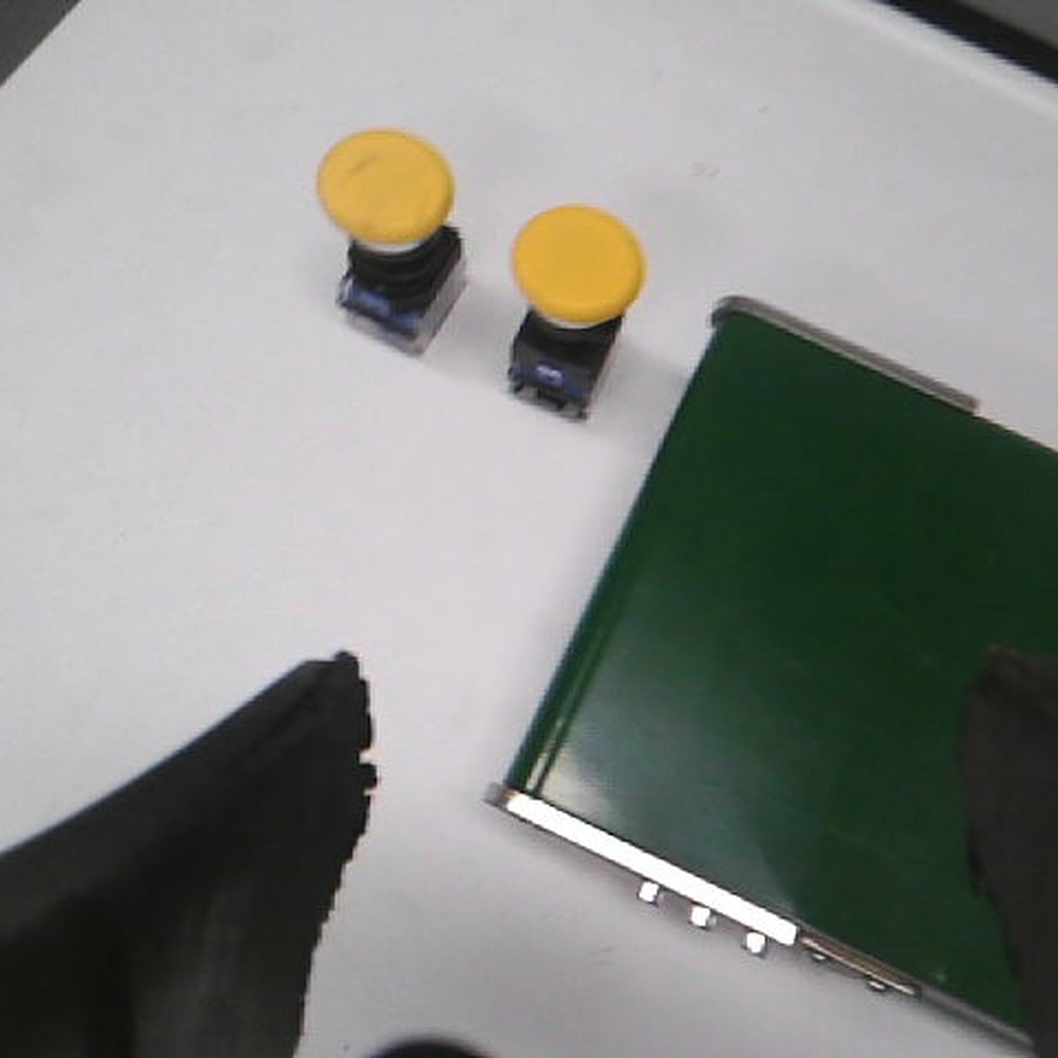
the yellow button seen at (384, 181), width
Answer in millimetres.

Approximately 38 millimetres

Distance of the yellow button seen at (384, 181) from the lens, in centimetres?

Approximately 31.4 centimetres

